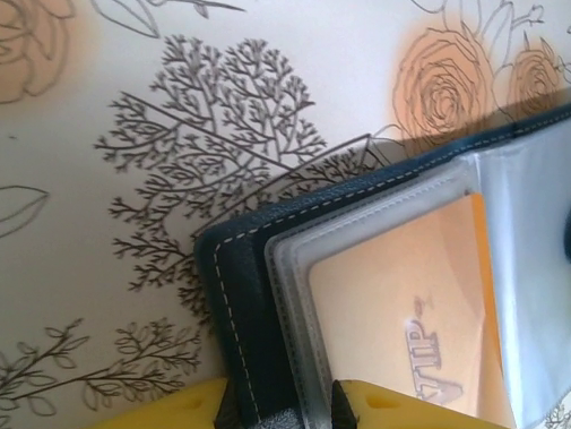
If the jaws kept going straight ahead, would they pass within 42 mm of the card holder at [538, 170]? no
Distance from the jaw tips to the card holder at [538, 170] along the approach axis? 5.7 cm
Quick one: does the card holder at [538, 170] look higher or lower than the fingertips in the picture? higher
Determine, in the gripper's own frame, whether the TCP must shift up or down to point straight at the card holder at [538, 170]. up
